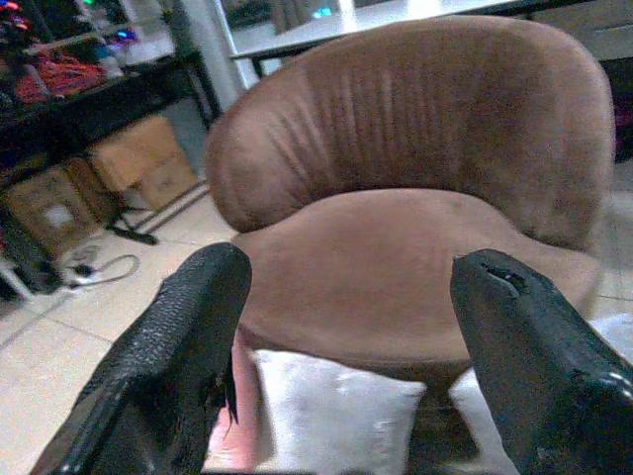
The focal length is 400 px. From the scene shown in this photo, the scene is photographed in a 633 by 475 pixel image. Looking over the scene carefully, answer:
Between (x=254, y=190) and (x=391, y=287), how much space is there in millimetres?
436

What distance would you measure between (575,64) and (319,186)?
0.579 metres

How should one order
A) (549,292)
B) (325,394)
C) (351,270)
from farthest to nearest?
(351,270), (325,394), (549,292)

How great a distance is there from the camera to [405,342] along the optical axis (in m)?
0.593

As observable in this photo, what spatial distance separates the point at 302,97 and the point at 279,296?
0.505m

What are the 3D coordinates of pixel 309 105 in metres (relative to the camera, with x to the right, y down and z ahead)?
(-0.025, -0.318, 0.973)

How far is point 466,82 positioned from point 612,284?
2.175ft

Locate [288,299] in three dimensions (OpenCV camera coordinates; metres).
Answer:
(-0.056, 0.111, 0.722)

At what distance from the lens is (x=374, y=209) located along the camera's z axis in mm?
902

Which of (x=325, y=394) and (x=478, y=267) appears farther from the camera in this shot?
(x=325, y=394)

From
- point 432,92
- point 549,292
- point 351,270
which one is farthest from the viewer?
point 432,92

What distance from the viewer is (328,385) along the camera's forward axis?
58.1 cm

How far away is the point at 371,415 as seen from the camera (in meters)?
0.549

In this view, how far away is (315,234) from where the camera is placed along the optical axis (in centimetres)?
85.9

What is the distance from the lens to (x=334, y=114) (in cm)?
96.6

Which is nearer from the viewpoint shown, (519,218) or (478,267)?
(478,267)

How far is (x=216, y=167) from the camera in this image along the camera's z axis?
92.8cm

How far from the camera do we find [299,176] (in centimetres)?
99.9

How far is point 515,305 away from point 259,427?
0.885m

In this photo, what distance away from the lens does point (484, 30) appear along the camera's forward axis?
819mm

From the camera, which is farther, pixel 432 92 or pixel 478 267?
pixel 432 92

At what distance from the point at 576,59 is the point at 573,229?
283 mm

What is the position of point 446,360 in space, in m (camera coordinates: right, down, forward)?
(0.181, 0.176, 0.574)
